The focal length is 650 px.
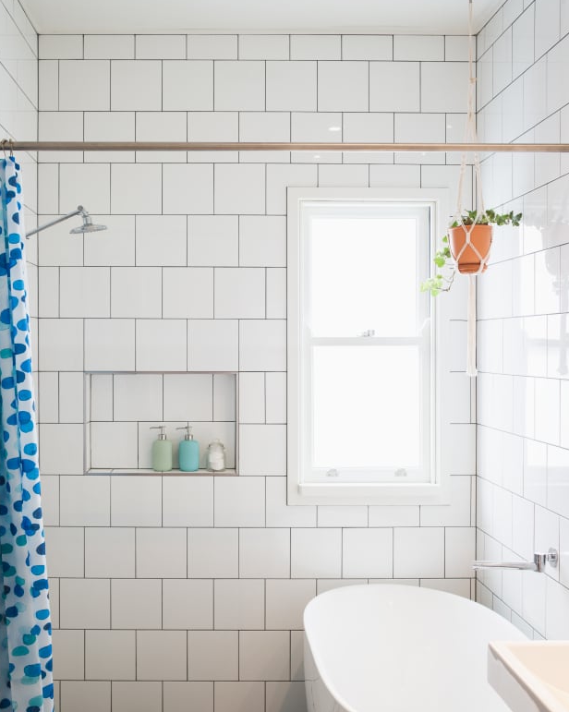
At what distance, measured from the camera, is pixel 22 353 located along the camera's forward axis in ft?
6.34

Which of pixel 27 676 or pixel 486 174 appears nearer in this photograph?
pixel 27 676

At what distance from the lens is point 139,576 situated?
2.67 meters

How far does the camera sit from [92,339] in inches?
105

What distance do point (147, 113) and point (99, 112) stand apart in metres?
0.20

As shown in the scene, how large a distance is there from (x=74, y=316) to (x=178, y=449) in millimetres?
704

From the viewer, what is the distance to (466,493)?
275cm

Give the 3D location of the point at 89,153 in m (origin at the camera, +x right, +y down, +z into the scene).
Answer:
(-0.80, -0.83, 2.66)

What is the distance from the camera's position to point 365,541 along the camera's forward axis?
2.71 metres

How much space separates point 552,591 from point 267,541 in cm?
111

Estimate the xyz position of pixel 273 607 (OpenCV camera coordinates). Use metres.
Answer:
(-0.04, 1.05, 2.69)

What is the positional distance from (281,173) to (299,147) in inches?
33.7

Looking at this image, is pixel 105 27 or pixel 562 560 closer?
pixel 562 560

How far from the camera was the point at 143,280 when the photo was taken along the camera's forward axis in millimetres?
2673

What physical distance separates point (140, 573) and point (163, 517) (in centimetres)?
25

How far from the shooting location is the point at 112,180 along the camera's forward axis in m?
2.67

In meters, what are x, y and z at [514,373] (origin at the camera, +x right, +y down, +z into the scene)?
(0.84, 0.06, 2.39)

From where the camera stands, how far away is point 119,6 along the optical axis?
2.53 meters

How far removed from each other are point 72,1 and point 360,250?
1.50 metres

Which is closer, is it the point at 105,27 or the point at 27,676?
the point at 27,676

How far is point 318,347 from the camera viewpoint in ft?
9.28
